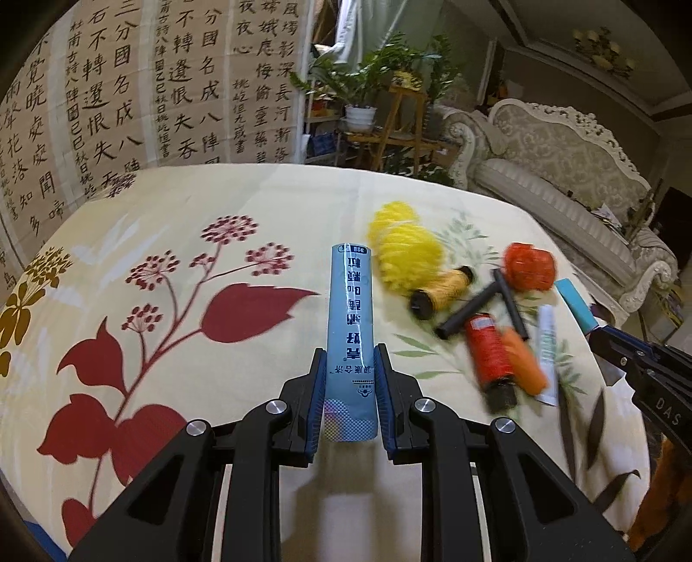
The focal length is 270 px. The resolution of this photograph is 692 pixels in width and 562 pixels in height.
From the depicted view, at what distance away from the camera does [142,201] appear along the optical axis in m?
0.272

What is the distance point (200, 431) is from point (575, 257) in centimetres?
182.4

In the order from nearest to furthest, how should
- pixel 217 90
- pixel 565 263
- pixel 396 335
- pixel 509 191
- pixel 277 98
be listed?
pixel 396 335
pixel 565 263
pixel 217 90
pixel 277 98
pixel 509 191

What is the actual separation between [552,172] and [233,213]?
2.221m

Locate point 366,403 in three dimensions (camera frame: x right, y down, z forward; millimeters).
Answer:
(7, 48, 105)

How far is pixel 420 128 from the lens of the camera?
114.8 centimetres

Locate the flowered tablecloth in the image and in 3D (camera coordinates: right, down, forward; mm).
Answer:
[173,311], at (-130, 16, 164)

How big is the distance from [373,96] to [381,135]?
246 millimetres

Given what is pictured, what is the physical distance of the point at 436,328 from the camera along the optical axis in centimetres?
17.9

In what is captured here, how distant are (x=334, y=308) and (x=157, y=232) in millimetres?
240

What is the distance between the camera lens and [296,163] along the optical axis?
1.096m

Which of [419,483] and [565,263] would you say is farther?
[565,263]

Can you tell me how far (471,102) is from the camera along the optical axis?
2960 mm

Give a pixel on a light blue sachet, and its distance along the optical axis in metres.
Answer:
[349, 320], 0.113 metres

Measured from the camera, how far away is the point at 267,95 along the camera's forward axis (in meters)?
0.779

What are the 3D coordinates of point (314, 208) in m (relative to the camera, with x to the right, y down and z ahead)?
(-0.040, -0.092, 0.285)

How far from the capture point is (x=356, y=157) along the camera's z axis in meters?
1.475

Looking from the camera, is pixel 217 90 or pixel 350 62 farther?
pixel 350 62

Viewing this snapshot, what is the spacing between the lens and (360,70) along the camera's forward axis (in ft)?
3.181
